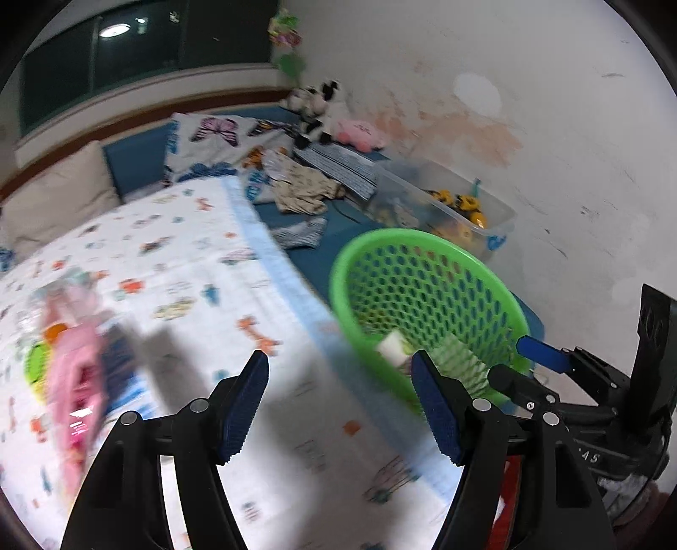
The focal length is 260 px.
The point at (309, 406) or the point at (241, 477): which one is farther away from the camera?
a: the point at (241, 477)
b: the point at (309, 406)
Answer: b
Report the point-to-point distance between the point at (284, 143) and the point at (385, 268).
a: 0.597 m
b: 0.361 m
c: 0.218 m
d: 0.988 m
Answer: d
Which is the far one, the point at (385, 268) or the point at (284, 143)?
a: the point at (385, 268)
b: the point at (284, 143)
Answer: b
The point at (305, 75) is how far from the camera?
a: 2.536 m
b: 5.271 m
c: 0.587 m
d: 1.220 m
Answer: d
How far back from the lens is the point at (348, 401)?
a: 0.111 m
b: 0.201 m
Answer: b
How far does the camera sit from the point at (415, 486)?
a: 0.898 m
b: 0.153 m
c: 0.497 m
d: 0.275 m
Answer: b
